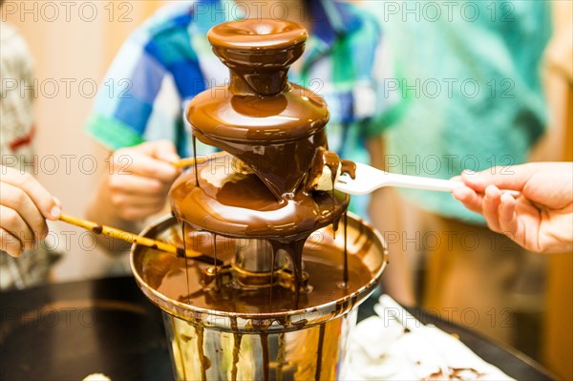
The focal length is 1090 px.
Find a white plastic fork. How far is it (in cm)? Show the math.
Position in the image: (384, 178)
Opposite edges: (336, 179), (519, 193)
Span in pixels = √((519 - 336)² + (193 - 179)²) = 184 px
Physical span ≈ 14.0 cm
Depth = focal length · physical span / span in pixels = 1090 · 14.0 / 184 = 82.9 cm
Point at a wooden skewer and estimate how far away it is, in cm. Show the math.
Position in the image: (136, 239)
Opposite edges: (59, 218), (218, 264)
Span in pixels = √((218 - 59)² + (264 - 218)²) = 166 px
Physical span ≈ 12.5 cm
Depth = focal length · physical span / span in pixels = 1090 · 12.5 / 166 = 82.1 cm
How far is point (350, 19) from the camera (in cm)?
121.7
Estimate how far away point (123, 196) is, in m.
1.07
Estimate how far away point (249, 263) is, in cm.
82.2
